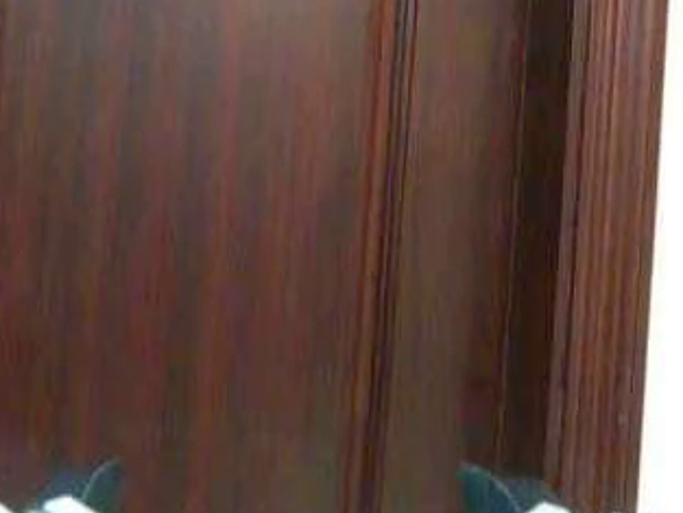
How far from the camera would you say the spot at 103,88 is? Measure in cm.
About 65.6 cm.
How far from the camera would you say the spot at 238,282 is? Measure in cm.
About 68.4 cm.
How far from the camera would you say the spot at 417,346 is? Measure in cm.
About 72.0 cm.
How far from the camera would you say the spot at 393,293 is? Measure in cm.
About 71.5 cm.
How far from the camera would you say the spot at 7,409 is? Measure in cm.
About 63.6 cm.
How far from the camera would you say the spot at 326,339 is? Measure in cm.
About 70.2 cm.
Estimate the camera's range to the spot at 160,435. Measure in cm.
The camera is 66.8 cm from the spot at 160,435.
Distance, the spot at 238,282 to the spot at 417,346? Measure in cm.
I get 18.4 cm.
